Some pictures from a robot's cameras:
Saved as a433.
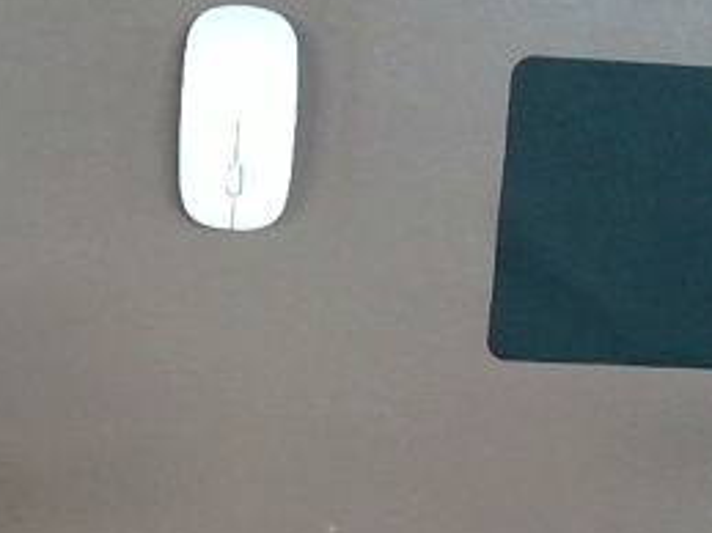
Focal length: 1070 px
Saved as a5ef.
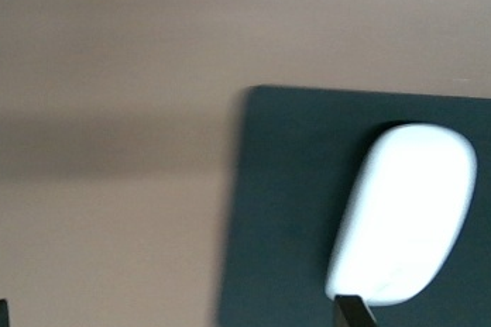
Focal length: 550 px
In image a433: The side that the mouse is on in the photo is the left.
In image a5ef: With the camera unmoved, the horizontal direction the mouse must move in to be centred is left.
